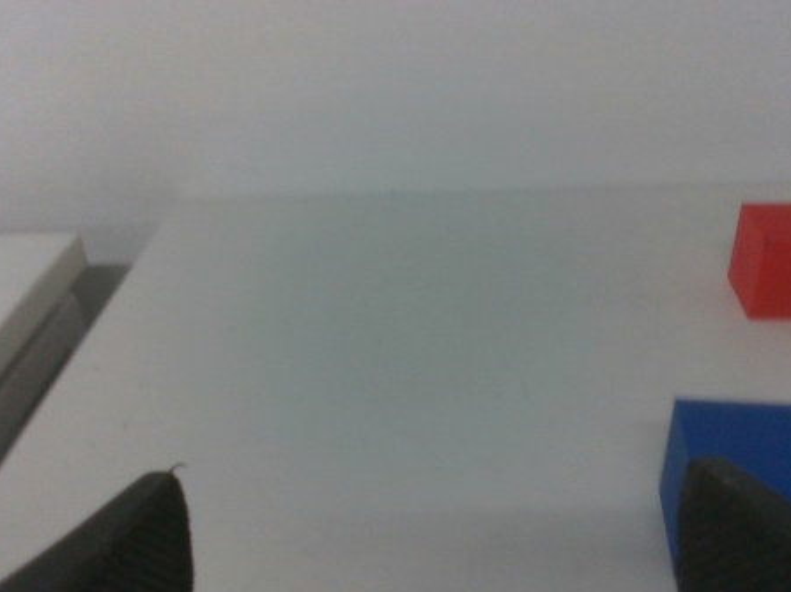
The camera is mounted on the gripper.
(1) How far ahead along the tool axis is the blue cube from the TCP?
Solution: 167 millimeters
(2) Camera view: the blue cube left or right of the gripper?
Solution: right
